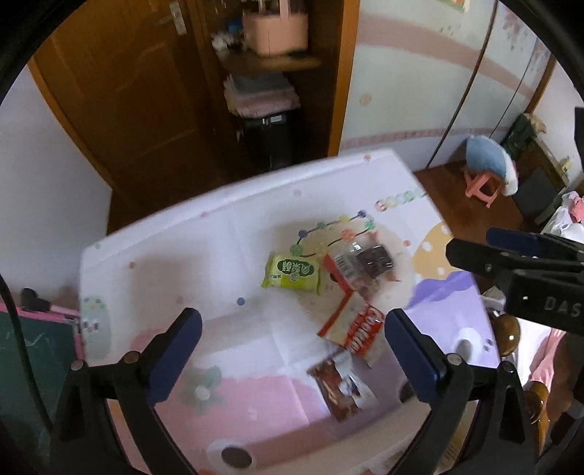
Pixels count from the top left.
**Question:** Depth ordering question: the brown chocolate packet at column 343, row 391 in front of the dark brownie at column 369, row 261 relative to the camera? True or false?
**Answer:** true

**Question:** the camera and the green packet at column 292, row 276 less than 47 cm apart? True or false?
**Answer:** true

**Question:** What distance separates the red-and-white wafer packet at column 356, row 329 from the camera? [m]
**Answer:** 0.245 m

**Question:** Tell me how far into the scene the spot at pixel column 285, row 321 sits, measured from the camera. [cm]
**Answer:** 26.6 cm

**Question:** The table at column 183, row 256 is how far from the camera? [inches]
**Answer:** 12.0 in

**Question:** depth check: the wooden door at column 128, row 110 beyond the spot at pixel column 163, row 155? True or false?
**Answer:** false

